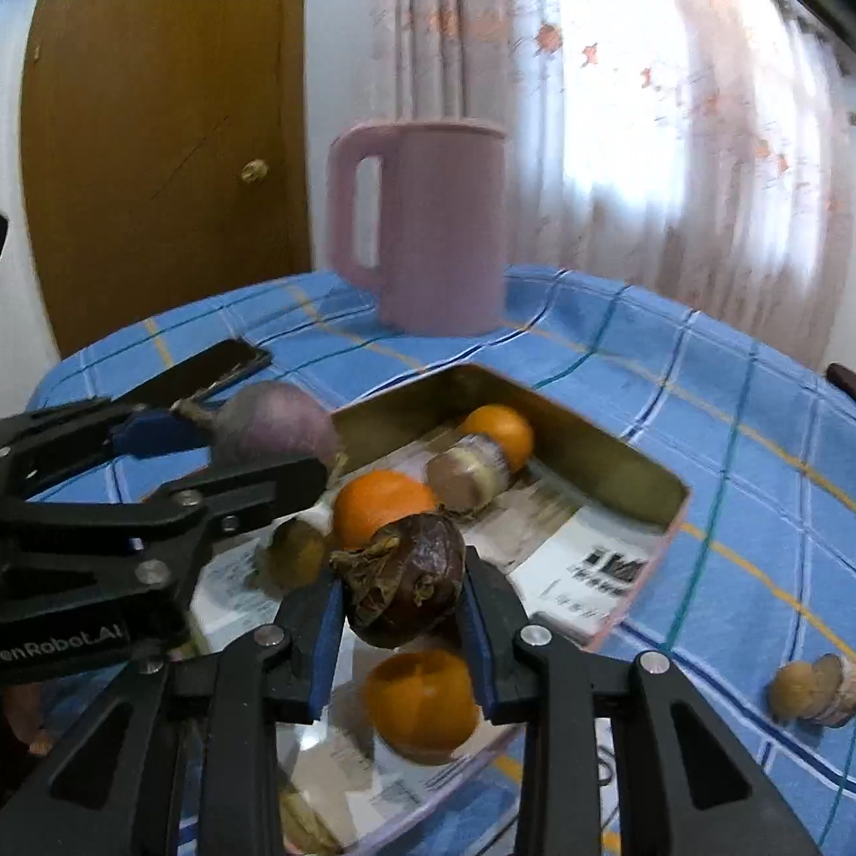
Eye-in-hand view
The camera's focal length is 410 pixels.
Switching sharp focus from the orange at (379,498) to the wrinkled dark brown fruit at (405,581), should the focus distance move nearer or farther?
nearer
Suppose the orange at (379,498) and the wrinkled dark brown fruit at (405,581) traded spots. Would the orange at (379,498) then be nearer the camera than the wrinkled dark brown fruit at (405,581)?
yes
